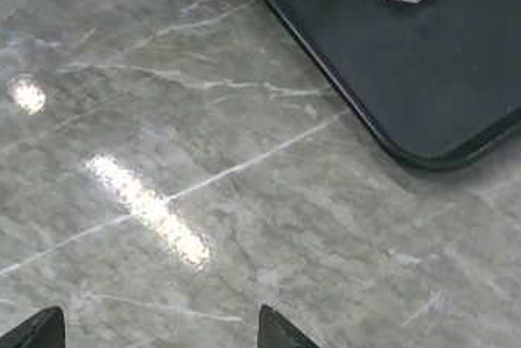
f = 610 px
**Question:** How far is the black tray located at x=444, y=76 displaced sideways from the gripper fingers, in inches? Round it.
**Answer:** right: 6 in

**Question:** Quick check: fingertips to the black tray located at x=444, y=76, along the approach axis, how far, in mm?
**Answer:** about 233 mm

